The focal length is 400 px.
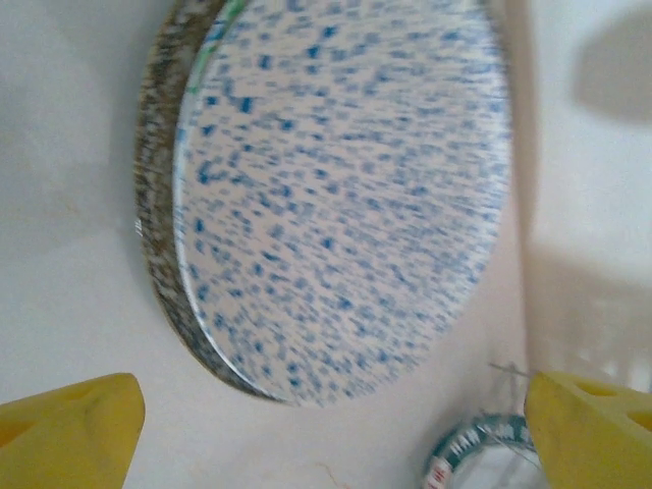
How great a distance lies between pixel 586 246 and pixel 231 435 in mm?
350

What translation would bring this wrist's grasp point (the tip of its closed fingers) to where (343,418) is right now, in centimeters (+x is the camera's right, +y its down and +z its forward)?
(1.1, 9.5, 20.4)

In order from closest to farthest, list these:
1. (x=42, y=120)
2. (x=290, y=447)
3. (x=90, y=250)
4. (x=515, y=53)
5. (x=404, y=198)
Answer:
(x=42, y=120) < (x=90, y=250) < (x=404, y=198) < (x=290, y=447) < (x=515, y=53)

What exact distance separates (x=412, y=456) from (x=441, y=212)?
0.811 feet

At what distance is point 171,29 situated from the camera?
0.472 ft

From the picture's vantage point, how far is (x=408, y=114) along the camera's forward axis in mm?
228

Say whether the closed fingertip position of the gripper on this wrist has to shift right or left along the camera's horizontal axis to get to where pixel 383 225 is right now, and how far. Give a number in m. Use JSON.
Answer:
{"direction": "right", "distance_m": 0.032}

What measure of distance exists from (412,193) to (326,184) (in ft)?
0.229

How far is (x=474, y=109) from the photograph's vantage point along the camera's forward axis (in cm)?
26.6

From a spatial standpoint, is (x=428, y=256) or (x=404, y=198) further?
(x=428, y=256)

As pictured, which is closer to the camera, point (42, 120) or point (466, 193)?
point (42, 120)

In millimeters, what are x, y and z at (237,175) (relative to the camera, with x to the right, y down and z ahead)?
(-38, -29, 170)

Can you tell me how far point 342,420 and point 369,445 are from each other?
53 mm

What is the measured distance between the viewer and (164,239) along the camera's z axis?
158 millimetres

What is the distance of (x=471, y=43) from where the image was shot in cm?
24.3

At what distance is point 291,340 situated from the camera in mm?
214

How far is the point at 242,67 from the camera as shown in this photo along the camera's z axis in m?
0.158

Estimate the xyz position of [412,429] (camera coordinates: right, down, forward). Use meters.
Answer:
(0.078, 0.170, 0.365)

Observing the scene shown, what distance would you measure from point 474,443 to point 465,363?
75 mm

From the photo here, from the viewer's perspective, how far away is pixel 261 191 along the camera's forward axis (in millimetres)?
180

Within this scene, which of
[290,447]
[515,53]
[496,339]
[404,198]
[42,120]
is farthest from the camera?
[496,339]

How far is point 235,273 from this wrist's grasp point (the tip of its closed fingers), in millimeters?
99

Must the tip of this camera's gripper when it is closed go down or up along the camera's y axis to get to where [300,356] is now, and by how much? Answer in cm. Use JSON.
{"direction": "down", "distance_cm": 2.7}

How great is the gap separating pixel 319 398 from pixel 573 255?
30.3cm

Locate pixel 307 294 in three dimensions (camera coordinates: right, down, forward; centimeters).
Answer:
(-1.0, 2.7, 21.4)

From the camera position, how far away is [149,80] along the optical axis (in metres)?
0.145

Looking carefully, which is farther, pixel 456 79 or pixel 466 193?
pixel 466 193
